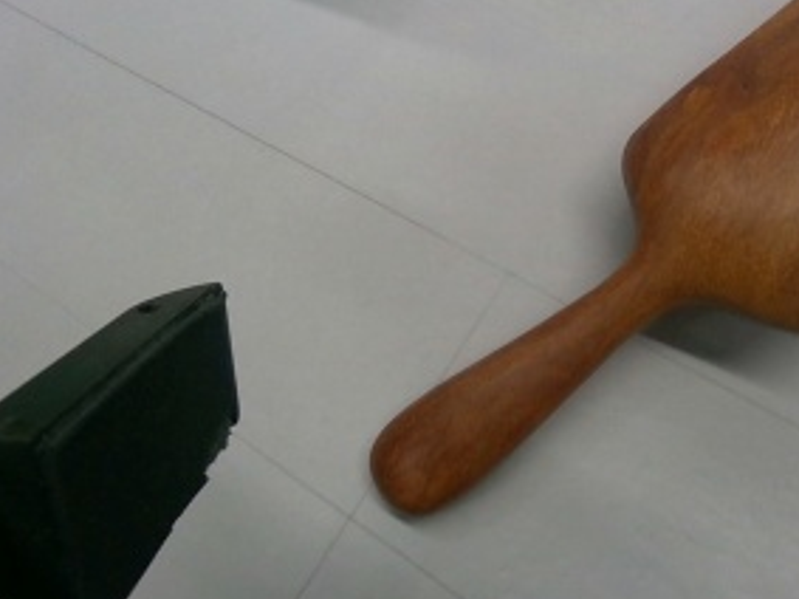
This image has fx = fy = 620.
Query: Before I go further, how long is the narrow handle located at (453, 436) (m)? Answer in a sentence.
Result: A ruler laid along the narrow handle located at (453, 436) would read about 0.098 metres.
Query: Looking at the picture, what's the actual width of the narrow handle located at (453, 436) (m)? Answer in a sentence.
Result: The narrow handle located at (453, 436) has a width of 0.022 metres.
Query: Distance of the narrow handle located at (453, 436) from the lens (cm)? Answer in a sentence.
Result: The estimated depth of the narrow handle located at (453, 436) from the camera is 17.3 centimetres.
